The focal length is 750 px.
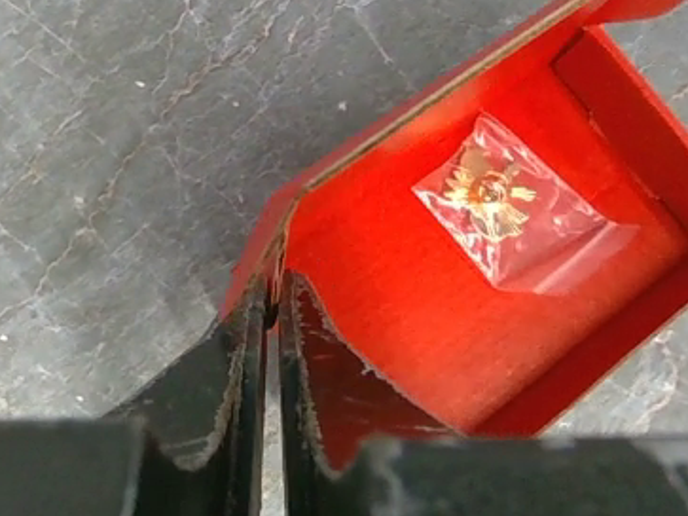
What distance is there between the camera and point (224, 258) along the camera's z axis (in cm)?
21.7

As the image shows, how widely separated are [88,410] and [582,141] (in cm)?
17.4

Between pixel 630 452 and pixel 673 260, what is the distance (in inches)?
9.35

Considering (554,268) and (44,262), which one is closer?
(44,262)

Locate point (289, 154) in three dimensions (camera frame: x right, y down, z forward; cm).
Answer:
(-1.7, -3.2, 22.6)

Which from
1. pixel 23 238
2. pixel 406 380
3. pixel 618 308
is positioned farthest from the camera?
pixel 618 308

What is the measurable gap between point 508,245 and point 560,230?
1.9 centimetres

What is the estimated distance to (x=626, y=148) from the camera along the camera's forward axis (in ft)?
0.813

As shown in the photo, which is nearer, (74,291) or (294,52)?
(74,291)

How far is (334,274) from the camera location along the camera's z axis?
8.65 inches

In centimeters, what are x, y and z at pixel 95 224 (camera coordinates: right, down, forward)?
(-7.1, -0.9, 20.7)

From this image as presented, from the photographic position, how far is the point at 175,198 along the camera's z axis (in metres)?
0.214

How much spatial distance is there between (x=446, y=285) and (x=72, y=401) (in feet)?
0.369

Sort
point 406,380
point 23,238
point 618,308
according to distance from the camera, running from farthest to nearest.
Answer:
1. point 618,308
2. point 406,380
3. point 23,238

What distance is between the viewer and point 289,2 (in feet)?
0.757

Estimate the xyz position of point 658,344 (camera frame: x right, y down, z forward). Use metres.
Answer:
(0.103, 0.028, 0.257)

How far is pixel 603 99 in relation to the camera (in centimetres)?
24.0

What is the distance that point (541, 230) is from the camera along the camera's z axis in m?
0.239

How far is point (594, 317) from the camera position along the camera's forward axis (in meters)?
0.242

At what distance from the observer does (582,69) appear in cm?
23.7

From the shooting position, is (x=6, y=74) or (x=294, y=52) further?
(x=294, y=52)

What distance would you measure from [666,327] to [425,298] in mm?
90
